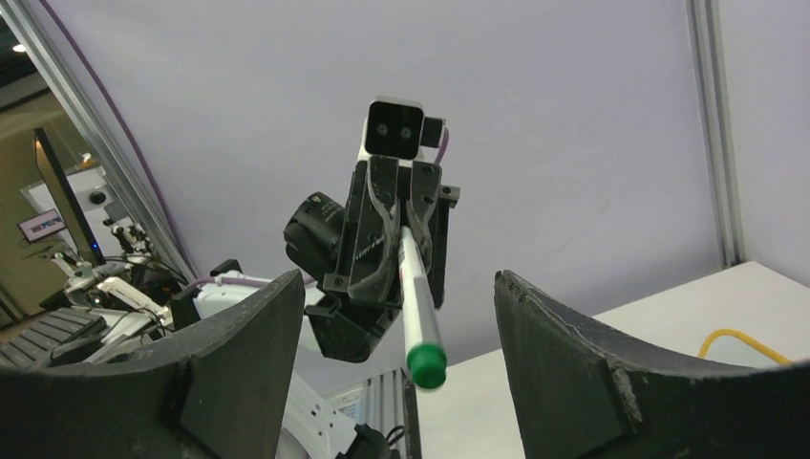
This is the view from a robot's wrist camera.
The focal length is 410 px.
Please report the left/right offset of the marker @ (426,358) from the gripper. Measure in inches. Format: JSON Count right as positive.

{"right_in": 0.3}

